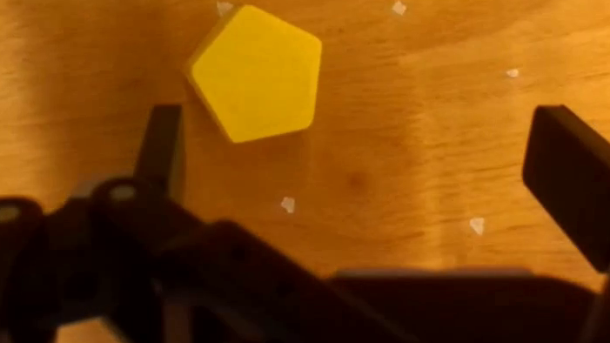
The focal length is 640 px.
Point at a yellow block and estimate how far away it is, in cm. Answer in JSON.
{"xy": [258, 77], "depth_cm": 21.4}
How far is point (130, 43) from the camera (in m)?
0.229
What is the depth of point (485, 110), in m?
0.248
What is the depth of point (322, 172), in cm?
24.0
